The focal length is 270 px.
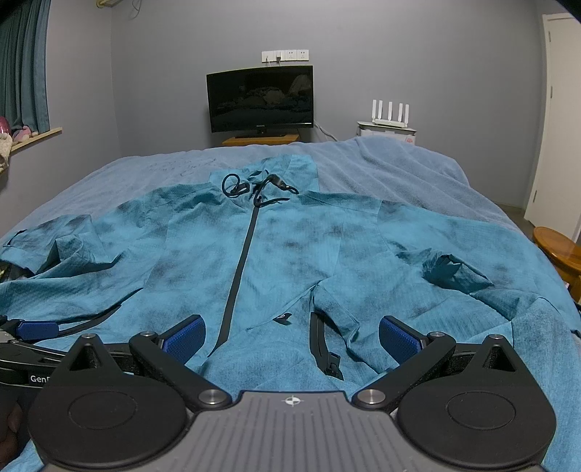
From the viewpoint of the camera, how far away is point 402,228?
486 millimetres

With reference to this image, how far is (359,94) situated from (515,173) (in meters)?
1.619

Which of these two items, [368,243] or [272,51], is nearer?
[368,243]

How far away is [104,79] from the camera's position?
5.021 ft

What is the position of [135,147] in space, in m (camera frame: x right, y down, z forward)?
(-1.419, -0.907, 1.973)

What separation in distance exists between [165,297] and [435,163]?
828mm

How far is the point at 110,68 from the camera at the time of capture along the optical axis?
1550 millimetres

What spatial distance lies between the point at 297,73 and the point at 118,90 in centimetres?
157.2

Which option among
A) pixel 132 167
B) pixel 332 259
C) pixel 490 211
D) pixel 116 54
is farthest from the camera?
pixel 116 54

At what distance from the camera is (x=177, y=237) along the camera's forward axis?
0.488m

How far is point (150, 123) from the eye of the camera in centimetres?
186.7

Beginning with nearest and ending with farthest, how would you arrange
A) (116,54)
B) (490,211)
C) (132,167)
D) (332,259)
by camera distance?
(332,259)
(490,211)
(132,167)
(116,54)

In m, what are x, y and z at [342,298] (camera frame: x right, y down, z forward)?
(0.056, 0.059, 0.330)

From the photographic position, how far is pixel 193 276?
399 mm

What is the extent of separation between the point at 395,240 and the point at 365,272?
0.388 feet

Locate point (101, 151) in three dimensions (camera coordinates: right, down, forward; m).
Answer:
(-1.649, -0.841, 1.758)

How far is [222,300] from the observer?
0.362 metres

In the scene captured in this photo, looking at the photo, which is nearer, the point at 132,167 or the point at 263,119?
the point at 132,167

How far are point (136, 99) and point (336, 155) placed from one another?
1.950 meters

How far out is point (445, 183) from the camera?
0.641m

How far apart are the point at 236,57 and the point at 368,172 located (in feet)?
5.206

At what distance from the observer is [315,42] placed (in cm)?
151.7
